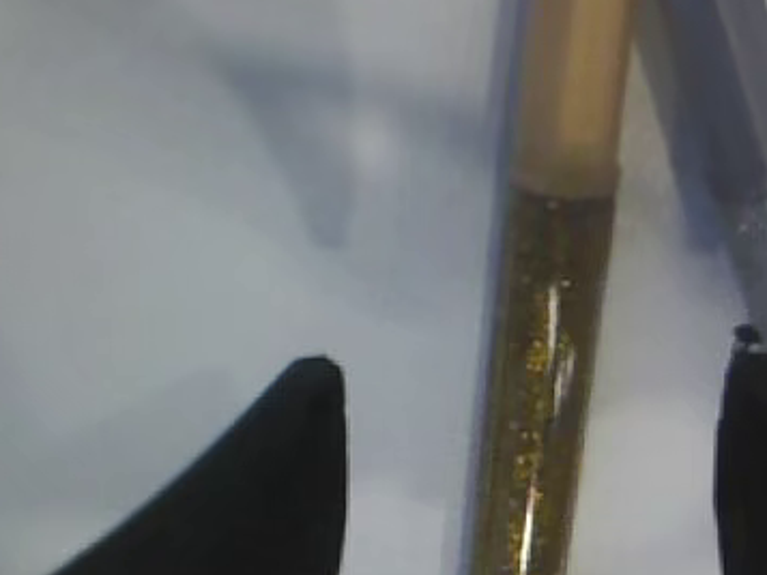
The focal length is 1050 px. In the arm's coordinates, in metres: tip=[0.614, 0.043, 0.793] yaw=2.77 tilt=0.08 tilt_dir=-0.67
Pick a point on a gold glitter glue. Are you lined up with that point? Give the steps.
Gold glitter glue: pixel (553, 316)
Going straight down, the gripper lands at: (538, 364)
Gap right in the image ≈ 0.002 m
Gap up in the image ≈ 0.007 m
Image right, in the arm's axes = (cos(yaw), sin(yaw)) = (cos(2.77), sin(2.77)) = (-0.932, 0.363)
Image up, in the arm's axes = (-sin(yaw), cos(yaw)) = (-0.363, -0.932)
Move = gap right × image right + gap up × image up = 0.002 × (-0.932, 0.363) + 0.007 × (-0.363, -0.932) = (-0.004, -0.006) m
Goal = tip + move = (0.614, 0.043) + (-0.004, -0.006) = (0.610, 0.037) m
Distance to move = √((-0.004)² + (-0.006)²) = 0.007 m
Lined up (within 0.02 m)? 0.007 < 0.02, so yes
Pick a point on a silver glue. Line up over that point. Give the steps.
Silver glue: pixel (748, 136)
Going straight down, the gripper lands at: (538, 364)
Gap right in the image ≈ 0.024 m
Gap up in the image ≈ 0.031 m
Image right, in the arm's axes = (cos(yaw), sin(yaw)) = (cos(2.77), sin(2.77)) = (-0.932, 0.363)
Image up, in the arm's axes = (-sin(yaw), cos(yaw)) = (-0.363, -0.932)
Move = gap right × image right + gap up × image up = 0.024 × (-0.932, 0.363) + 0.031 × (-0.363, -0.932) = (-0.034, -0.020) m
Goal = tip + move = (0.614, 0.043) + (-0.034, -0.020) = (0.580, 0.023) m
Distance to move = √((-0.034)² + (-0.020)²) = 0.039 m
Lined up before the move (within 0.02 m)? 0.039 ≥ 0.02, so no
